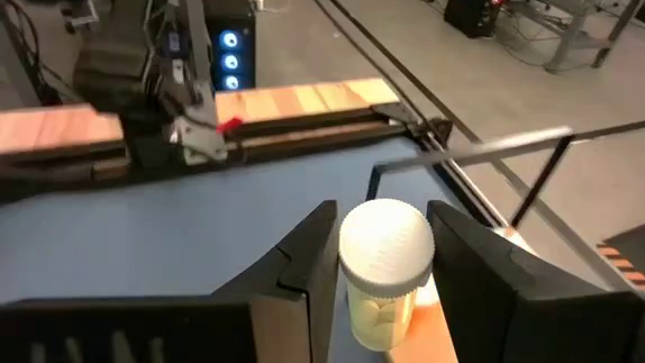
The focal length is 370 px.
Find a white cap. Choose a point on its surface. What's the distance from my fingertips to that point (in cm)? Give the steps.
Where the fingertips would meet: pixel (393, 221), depth ≈ 10.9 cm
White cap: pixel (385, 232), depth ≈ 9.5 cm
Forward = object depth − fingertip depth = 9.5 − 10.9 = -1.4 cm
Right of the fingertips ≈ -0.3 cm
Down from the fingertips ≈ 0.1 cm
Total distance = √(forward² + right² + down²) = √((-1.4)² + (-0.3)² + 0.1²) = 1.4 cm
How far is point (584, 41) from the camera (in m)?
2.893
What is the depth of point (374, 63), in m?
2.665
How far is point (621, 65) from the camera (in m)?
3.332
